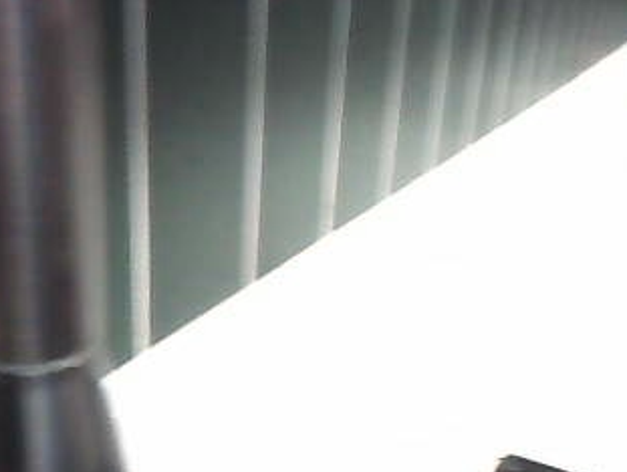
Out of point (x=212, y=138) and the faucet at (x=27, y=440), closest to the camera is the faucet at (x=27, y=440).
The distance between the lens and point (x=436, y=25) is 55.4 centimeters.
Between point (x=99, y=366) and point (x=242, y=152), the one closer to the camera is point (x=99, y=366).
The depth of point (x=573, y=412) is 44.1 centimeters.
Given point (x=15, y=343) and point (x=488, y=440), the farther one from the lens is point (x=488, y=440).
